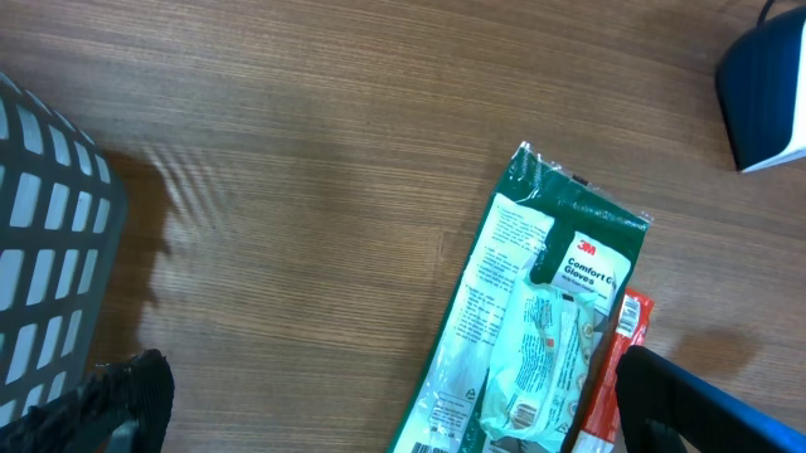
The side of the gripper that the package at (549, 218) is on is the right.
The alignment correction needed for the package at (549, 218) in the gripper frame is 11.7cm to the right and 6.4cm down.
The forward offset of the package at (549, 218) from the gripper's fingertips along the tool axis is 22.5cm.
